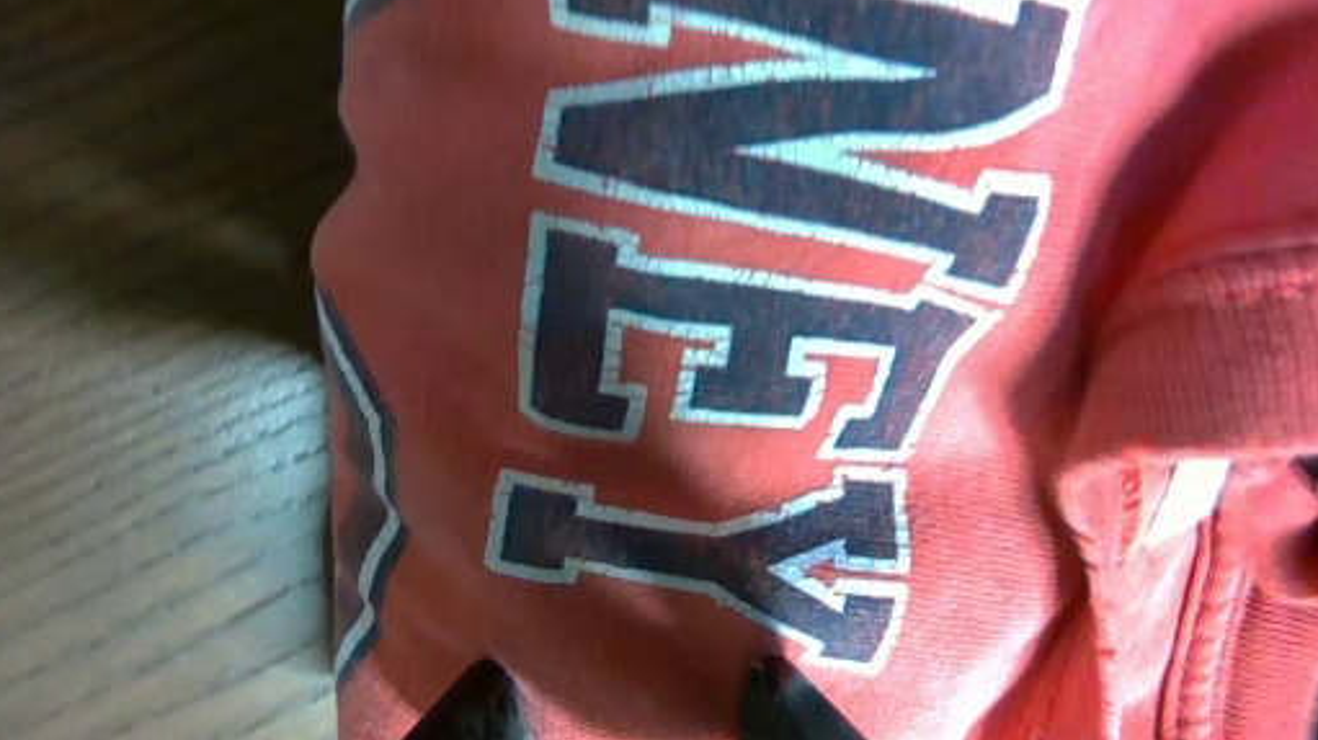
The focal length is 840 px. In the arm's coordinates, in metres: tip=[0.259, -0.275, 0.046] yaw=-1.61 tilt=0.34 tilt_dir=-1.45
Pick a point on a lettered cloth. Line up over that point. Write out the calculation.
Lettered cloth: pixel (702, 326)
Where the gripper would land: (624, 699)
Error right in the picture ~ 0.005 m
Error up in the picture ~ 0.045 m
Picture right, in the arm's axes = (cos(yaw), sin(yaw)) = (cos(-1.61), sin(-1.61)) = (-0.039, -0.999)
Picture up, in the arm's axes = (-sin(yaw), cos(yaw)) = (0.999, -0.039)
Move = error right * picture right + error up * picture up = 0.005 * (-0.039, -0.999) + 0.045 * (0.999, -0.039) = (0.045, -0.007) m
Target = tip + move = (0.259, -0.275) + (0.045, -0.007) = (0.304, -0.282) m
Distance to move = sqrt(0.045**2 + (-0.007)**2) = 0.046 m
Lined up before moving (within 0.02 m)? 0.046 >= 0.02, so no
